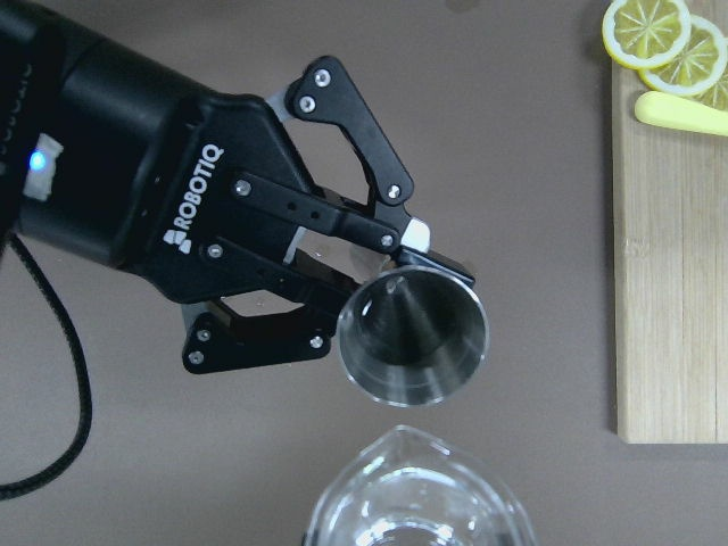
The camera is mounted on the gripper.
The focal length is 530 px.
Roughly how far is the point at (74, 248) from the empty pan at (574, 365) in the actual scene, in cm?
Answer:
No empty pan in this image.
Where in the image can you see the jigger?
Answer:
(412, 337)
